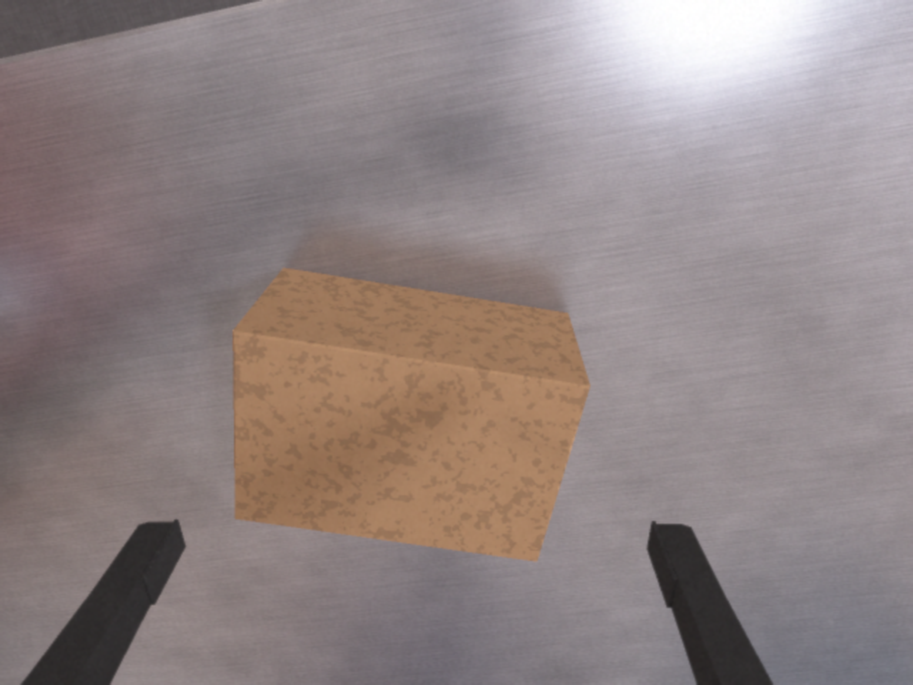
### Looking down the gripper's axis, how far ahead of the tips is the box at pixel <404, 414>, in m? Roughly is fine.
Estimated 0.09m.

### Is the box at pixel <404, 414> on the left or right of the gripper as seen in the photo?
Left, that's it.

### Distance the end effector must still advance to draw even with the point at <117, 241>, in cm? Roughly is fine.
Estimated 16cm.

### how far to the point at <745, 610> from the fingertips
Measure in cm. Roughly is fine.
roughly 30cm

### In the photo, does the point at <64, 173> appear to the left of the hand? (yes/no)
Yes.

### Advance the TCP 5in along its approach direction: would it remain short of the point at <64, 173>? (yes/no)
Yes.

